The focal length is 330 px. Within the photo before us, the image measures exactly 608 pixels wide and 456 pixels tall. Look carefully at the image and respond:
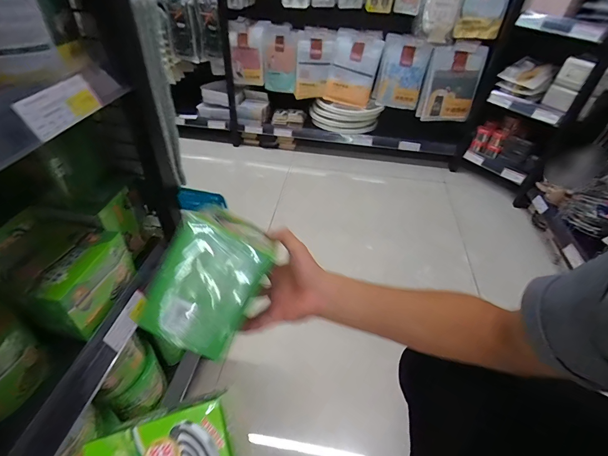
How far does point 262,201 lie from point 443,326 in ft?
6.14

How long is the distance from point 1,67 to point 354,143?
148.5 centimetres

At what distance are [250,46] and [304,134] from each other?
0.46 meters

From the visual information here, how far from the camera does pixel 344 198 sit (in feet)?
5.95

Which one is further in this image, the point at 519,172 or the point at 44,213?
the point at 519,172

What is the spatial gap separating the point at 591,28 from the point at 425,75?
548 mm

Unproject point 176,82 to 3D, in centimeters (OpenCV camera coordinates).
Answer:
(-62.7, -71.9, 162.4)

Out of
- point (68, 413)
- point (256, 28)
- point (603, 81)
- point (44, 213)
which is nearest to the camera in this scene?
point (68, 413)

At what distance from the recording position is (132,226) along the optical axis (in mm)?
574

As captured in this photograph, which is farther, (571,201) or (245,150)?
(245,150)

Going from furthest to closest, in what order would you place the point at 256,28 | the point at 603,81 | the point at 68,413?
the point at 256,28, the point at 603,81, the point at 68,413

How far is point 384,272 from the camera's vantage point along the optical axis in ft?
6.22

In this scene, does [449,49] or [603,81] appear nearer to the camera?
[603,81]

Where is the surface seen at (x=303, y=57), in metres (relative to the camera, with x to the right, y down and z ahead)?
(-0.003, -0.755, 1.455)

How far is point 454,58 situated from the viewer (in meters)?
1.37

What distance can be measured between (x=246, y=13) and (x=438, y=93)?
916mm

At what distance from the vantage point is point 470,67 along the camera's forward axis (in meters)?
1.44

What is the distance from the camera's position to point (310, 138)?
1.68 metres

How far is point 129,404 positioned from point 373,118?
4.840 feet

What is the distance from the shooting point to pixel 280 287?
46.8cm

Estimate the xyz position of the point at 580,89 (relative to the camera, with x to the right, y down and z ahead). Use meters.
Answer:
(0.962, -0.482, 1.148)

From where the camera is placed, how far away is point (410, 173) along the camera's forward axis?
1.68 meters

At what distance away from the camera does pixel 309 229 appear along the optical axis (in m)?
1.97
